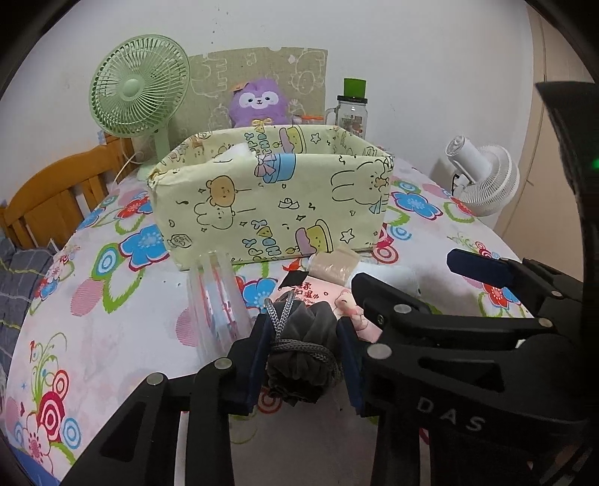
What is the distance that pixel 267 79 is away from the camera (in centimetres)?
45.1

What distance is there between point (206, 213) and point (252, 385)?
5.03 inches

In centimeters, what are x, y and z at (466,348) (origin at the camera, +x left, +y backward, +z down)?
(-5.8, -6.1, 3.1)

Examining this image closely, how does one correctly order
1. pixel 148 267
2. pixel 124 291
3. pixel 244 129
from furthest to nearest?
pixel 244 129 → pixel 148 267 → pixel 124 291

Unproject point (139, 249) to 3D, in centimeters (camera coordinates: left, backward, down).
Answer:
(19.1, -22.2, -1.4)

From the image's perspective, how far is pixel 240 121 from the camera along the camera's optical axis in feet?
1.418

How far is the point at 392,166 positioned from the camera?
0.534 ft

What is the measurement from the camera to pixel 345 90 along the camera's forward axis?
16.18 inches

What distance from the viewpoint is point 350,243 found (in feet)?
0.688

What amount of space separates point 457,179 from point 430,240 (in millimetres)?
553

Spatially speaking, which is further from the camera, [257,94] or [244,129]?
[257,94]

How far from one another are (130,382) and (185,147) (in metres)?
0.234

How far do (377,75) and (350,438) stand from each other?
0.770 metres

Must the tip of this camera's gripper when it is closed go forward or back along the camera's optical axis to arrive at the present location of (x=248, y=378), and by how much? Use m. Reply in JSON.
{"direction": "back", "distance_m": 0.057}

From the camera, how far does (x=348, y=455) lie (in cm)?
9.4

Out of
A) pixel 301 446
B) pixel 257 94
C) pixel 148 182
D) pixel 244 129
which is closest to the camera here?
pixel 301 446

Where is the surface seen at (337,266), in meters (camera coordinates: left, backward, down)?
(-0.029, -0.187, 0.005)

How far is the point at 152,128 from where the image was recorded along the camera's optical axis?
0.325 m

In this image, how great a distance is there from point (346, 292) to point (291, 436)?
111 millimetres

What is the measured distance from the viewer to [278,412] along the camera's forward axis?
115 millimetres

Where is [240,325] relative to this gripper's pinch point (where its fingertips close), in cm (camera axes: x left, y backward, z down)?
(3.9, -0.7, 0.6)

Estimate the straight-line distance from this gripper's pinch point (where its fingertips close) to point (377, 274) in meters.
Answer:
0.084

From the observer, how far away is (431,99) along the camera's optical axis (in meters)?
0.536

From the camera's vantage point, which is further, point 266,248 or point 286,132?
point 286,132

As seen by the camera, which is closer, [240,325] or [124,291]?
[240,325]

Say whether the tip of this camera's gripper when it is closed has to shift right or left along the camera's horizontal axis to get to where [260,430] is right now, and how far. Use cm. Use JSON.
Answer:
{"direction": "left", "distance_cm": 2.4}

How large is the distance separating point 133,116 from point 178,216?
13.31 inches
